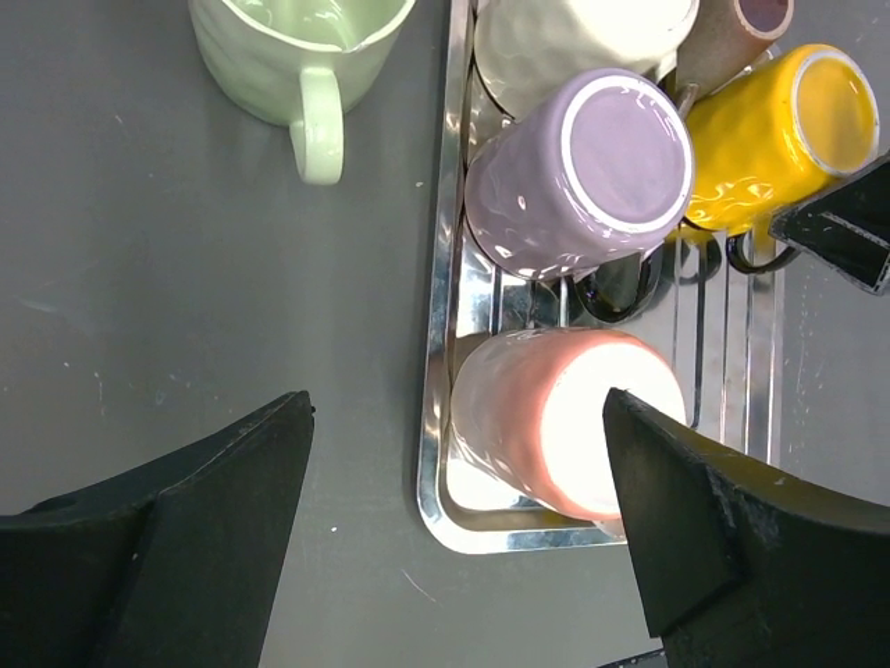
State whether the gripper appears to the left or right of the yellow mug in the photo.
left
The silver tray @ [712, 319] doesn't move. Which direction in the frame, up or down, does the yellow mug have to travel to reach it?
down
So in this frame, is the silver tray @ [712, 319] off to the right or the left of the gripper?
right
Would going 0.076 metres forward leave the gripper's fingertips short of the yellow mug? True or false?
true
